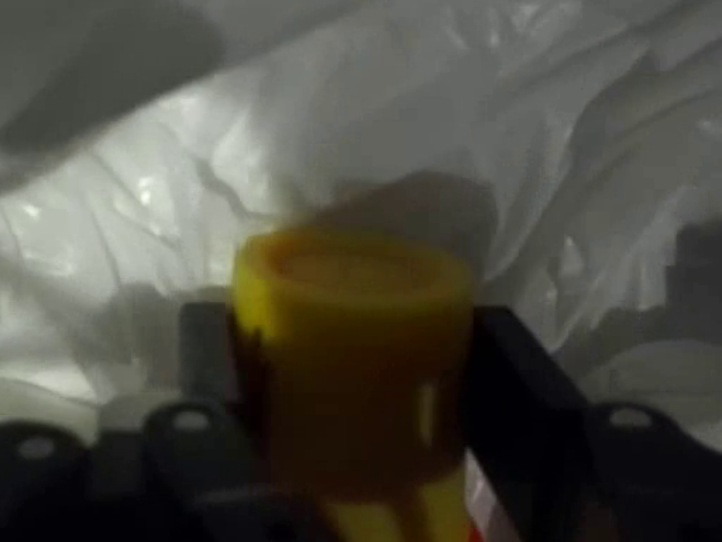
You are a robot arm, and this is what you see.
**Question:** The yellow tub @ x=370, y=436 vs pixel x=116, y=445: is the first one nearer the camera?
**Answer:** No.

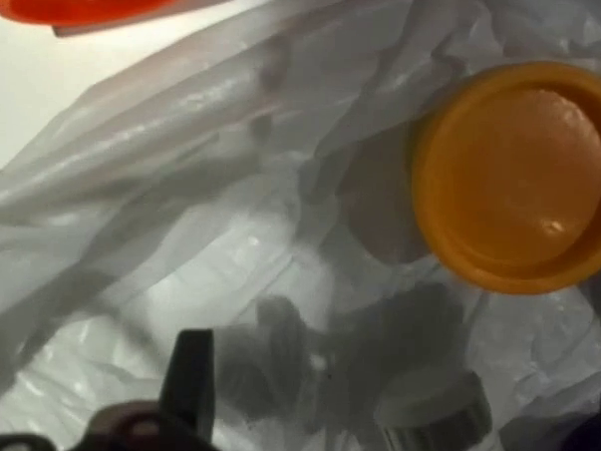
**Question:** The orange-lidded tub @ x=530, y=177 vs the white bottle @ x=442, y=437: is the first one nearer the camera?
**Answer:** Yes.

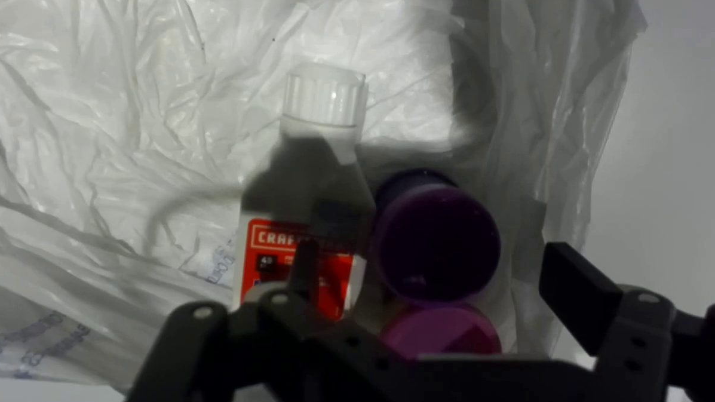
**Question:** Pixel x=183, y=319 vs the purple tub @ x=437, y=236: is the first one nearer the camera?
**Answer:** Yes.

